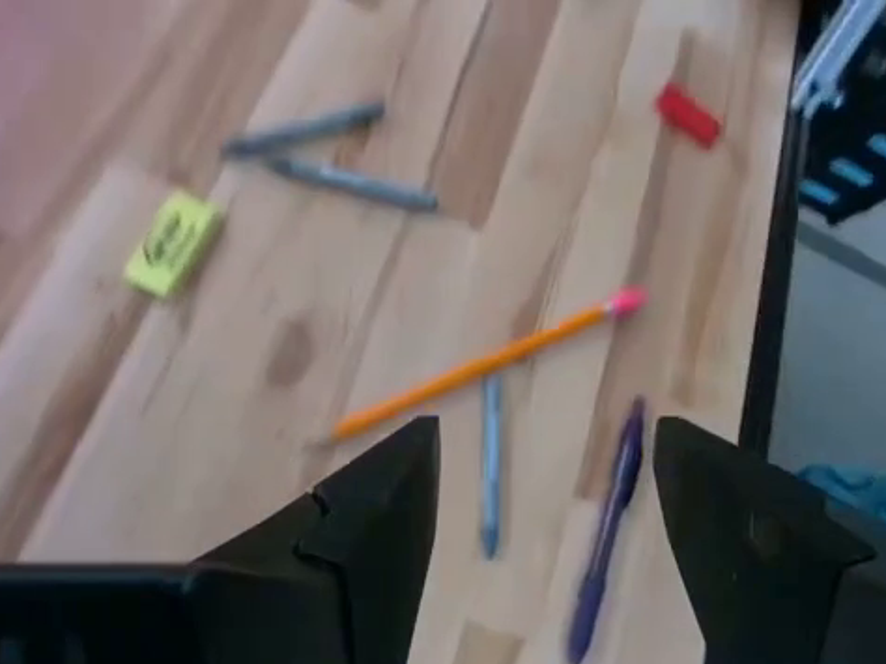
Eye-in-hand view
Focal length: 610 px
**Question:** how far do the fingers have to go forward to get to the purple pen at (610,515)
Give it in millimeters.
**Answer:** 168

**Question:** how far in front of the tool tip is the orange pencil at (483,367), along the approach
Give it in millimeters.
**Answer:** 188

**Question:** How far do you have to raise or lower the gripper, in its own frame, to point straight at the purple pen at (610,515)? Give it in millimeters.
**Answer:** 136 down

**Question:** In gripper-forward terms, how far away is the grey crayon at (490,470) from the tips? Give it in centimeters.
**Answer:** 16.0

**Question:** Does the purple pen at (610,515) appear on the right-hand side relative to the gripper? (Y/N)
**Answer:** Y

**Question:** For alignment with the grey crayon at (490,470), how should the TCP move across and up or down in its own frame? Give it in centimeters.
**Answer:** 1.7 to the left and 10.4 down

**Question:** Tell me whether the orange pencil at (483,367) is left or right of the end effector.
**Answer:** left

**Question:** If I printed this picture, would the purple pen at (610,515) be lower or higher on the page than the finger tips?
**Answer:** lower

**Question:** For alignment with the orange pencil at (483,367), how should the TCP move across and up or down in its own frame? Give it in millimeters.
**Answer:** 21 to the left and 61 down

